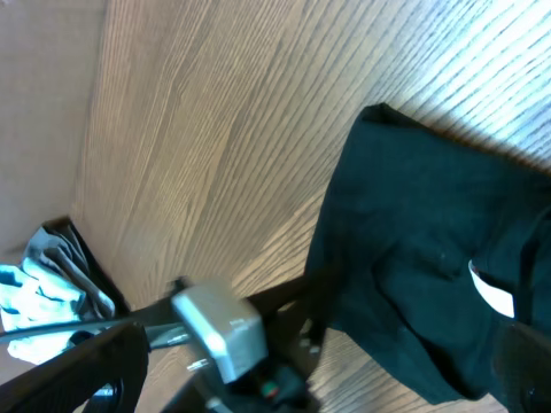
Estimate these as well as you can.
teleop check: sideways distance from claw to the cloth seen at [434, 205]? No need to be exact. Spell it out.
right eight centimetres

Tell the distance of the fingers tips to the small white tag seen at [496, 296]. No need to be exact. Spell it out.
seventeen centimetres

From this vantage point, how far off is the cloth seen at [434, 205]? No need to be exact. Spell it out.
twenty-five centimetres

